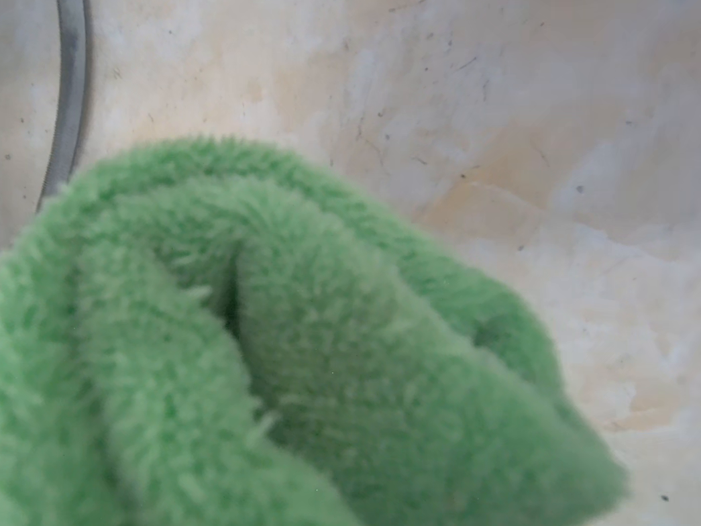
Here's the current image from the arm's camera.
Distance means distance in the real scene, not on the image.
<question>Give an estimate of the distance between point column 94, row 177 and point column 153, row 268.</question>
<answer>Measured in 3D, the distance from point column 94, row 177 to point column 153, row 268 is 16 mm.</answer>
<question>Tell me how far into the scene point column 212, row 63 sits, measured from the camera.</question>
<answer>Along the camera's viewing axis, point column 212, row 63 is 183 mm out.</answer>
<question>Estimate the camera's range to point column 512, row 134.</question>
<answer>The estimated depth of point column 512, row 134 from the camera is 178 mm.</answer>
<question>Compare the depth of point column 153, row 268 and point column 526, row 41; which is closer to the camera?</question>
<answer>Comparing point column 153, row 268 and point column 526, row 41, the smaller distance from the camera belongs to point column 153, row 268.</answer>
